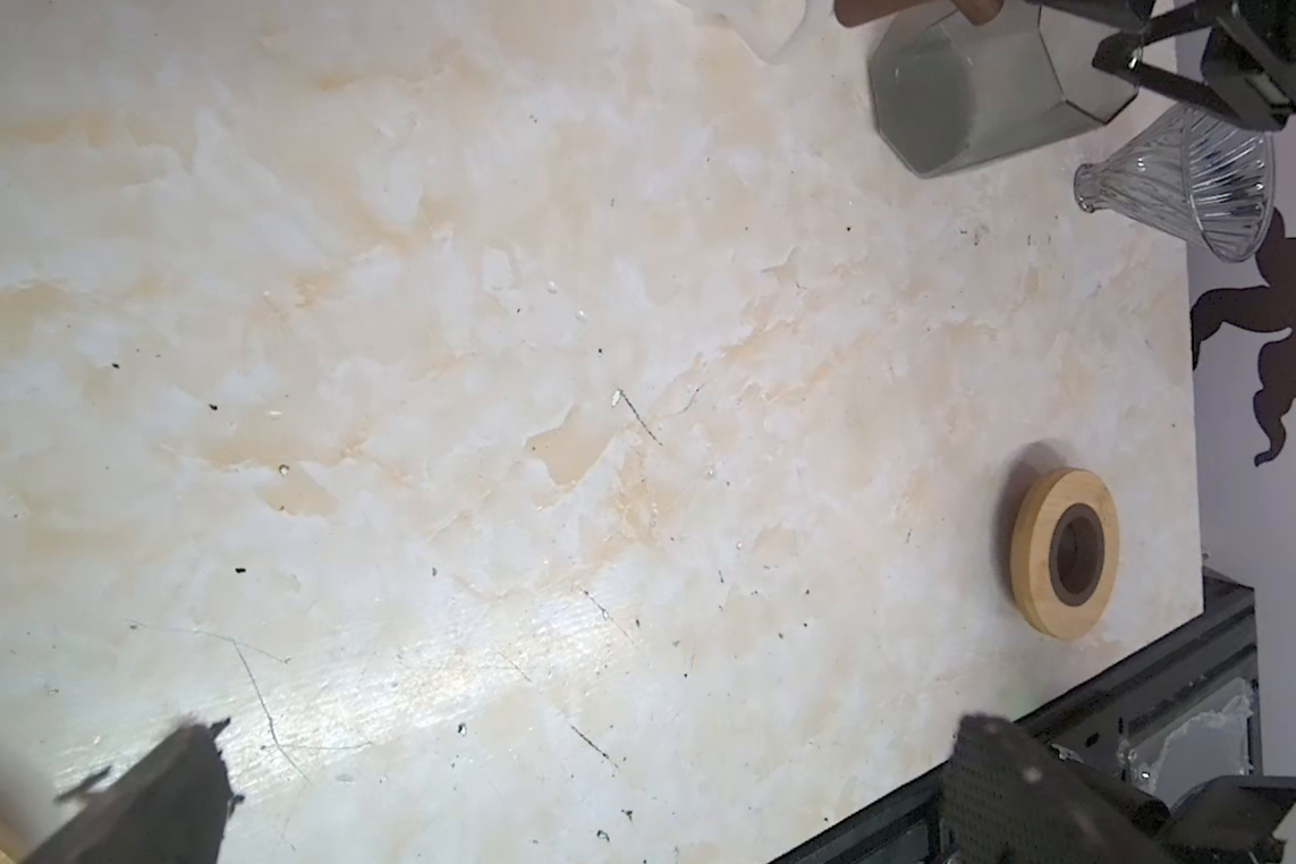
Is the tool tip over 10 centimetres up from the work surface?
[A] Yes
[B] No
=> A
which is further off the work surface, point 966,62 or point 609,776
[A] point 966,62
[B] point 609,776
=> A
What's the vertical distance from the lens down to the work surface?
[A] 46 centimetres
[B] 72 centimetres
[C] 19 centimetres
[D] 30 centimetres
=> D
